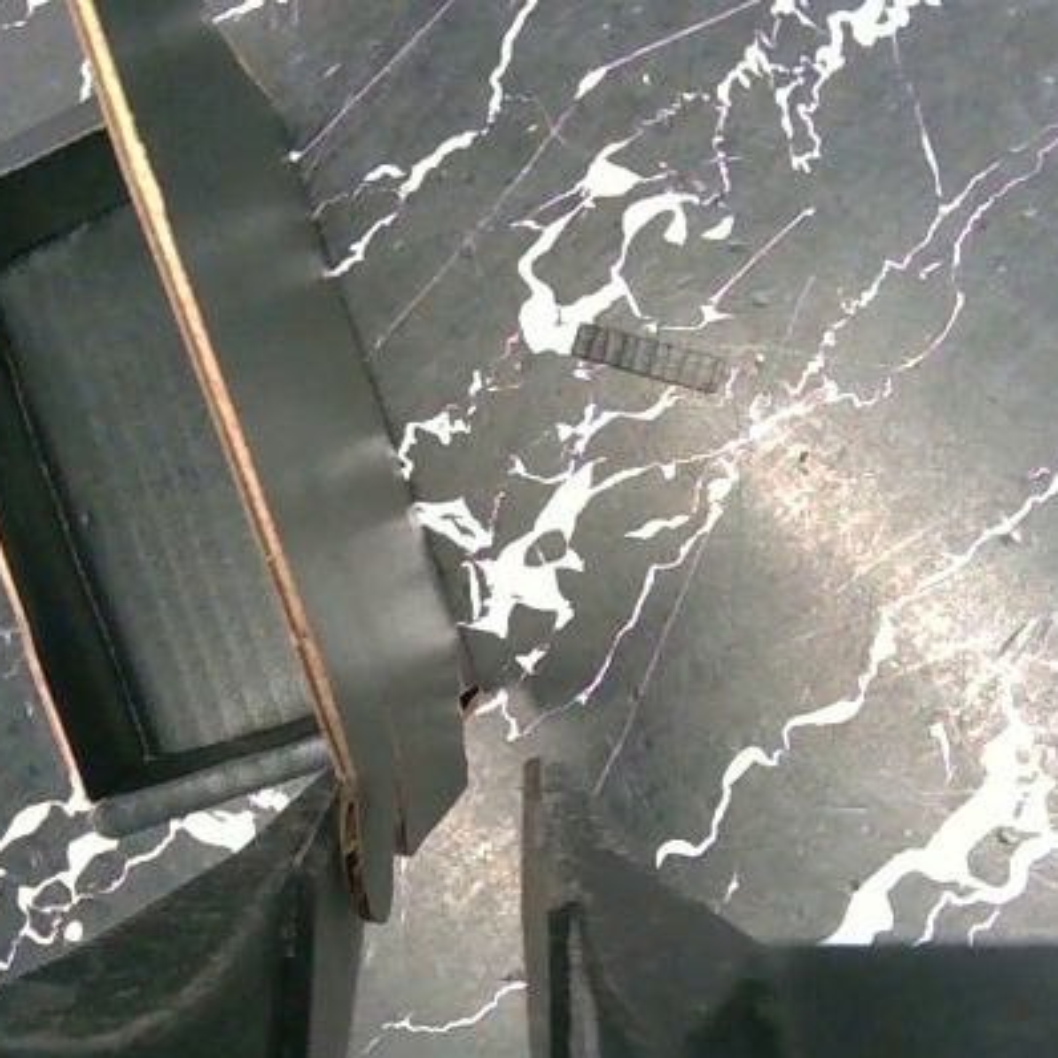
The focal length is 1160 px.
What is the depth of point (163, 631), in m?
0.25
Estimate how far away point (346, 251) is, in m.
0.24
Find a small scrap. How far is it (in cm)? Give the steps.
Pixel: (610, 346)
Endpoints: (574, 338), (721, 377)
Span in pixels = sqrt((721 - 574)^2 + (377 - 338)^2) = 152 px
Real span: about 3.0 cm
Depth = focal length * real span / span in pixels = 1160 * 3.0 / 152 = 22.9 cm
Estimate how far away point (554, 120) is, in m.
0.23
